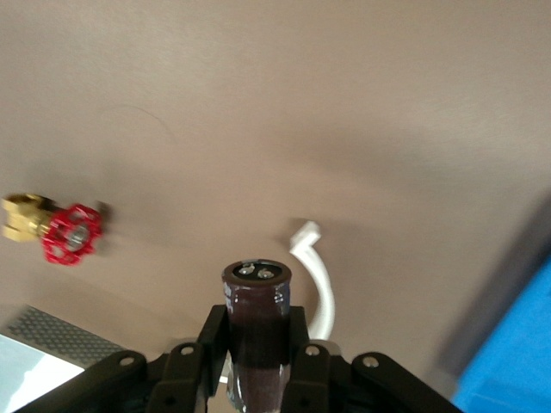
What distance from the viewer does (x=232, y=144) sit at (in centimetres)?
27.0

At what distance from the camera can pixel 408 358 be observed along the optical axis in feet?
1.106

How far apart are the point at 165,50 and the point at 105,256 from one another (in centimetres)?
18.6

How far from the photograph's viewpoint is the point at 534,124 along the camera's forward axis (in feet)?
0.865

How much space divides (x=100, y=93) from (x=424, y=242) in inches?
11.69

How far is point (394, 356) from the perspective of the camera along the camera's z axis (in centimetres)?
33.6

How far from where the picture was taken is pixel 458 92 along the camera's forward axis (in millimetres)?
256

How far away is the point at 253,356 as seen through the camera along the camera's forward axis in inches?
5.24

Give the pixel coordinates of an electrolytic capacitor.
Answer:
(256, 325)

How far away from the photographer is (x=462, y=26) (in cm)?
24.2

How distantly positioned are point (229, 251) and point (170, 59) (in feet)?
0.536

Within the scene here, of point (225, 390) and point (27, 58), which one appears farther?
point (225, 390)

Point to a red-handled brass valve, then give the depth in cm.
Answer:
[62,232], 25.1 cm

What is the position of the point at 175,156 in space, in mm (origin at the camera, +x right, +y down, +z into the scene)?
(-84, -44, 273)

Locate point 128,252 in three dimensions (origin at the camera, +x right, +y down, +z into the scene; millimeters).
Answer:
(-135, 38, 301)

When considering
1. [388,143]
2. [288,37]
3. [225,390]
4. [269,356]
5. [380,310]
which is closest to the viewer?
[269,356]

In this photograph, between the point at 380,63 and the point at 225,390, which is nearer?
the point at 380,63

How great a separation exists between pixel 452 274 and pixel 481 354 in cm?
8.5

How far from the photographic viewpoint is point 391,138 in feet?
0.878
